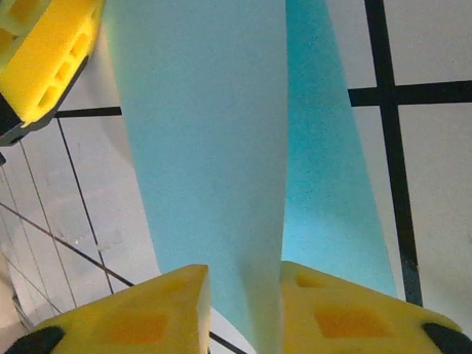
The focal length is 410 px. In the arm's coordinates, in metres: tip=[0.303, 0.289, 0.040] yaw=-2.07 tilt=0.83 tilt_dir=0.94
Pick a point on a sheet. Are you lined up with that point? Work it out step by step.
Sheet: at (199, 89)
Spot straight below the gripper: (313, 234)
Error right in the image ≈ -0.041 m
Error up in the image ≈ 0.033 m
Image right, in the arm's axes = (cos(yaw), sin(yaw)) = (cos(-2.07), sin(-2.07)) = (-0.479, -0.878)
Image up, in the arm's axes = (-sin(yaw), cos(yaw)) = (0.878, -0.479)
Move = error right × image right + error up × image up = -0.041 × (-0.479, -0.878) + 0.033 × (0.878, -0.479) = (0.049, 0.020) m
Target = tip + move = (0.303, 0.289) + (0.049, 0.020) = (0.352, 0.309) m
Length of the move = √(0.049² + 0.020²) = 0.053 m
Lined up (within 0.02 m)? 0.053 ≥ 0.02, so no
